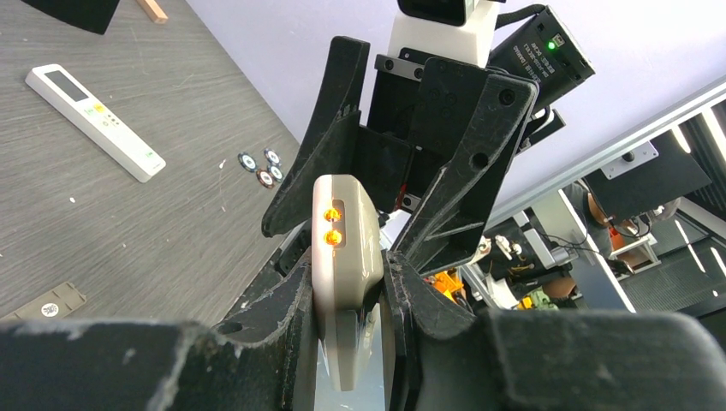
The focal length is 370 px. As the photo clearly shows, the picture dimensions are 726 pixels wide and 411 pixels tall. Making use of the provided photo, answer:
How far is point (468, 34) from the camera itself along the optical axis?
197 millimetres

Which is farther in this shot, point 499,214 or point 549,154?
point 499,214

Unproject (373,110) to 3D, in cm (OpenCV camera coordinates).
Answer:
(0.7, -6.1, 23.5)

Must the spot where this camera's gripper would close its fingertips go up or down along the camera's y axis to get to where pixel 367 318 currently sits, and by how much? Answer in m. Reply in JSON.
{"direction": "down", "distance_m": 0.019}

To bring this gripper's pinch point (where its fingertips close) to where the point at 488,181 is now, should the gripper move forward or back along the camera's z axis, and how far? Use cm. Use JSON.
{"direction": "forward", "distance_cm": 4.6}

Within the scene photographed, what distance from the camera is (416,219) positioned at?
0.171 meters

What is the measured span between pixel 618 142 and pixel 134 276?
2.864 ft

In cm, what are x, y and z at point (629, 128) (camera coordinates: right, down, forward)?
(55.0, -16.0, 75.5)

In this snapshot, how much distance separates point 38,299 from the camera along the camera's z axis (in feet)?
0.945

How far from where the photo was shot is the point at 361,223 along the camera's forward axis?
113 millimetres

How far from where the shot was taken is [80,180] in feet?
1.216

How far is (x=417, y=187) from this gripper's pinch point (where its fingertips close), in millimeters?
100

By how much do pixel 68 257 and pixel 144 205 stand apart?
105mm

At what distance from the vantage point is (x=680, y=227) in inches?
176.19

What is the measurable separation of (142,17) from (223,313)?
1.687ft

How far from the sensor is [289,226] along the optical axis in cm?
20.7

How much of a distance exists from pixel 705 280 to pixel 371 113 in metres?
5.807

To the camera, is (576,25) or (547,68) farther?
(576,25)

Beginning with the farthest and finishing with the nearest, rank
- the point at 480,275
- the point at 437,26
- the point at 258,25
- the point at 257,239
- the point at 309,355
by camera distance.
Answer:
the point at 480,275 → the point at 258,25 → the point at 257,239 → the point at 437,26 → the point at 309,355

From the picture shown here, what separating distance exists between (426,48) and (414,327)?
0.179m

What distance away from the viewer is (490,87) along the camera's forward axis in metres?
0.175

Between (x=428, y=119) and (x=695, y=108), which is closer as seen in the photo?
(x=428, y=119)

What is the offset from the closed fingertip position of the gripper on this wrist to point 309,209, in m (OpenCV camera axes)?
(-0.028, -0.017, 0.067)

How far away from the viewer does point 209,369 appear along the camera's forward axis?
0.040 m

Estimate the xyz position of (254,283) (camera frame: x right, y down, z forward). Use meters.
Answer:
(-0.144, 0.103, 0.489)

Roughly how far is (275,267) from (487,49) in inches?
16.87

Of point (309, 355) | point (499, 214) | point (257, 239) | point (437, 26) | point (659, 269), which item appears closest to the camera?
point (309, 355)
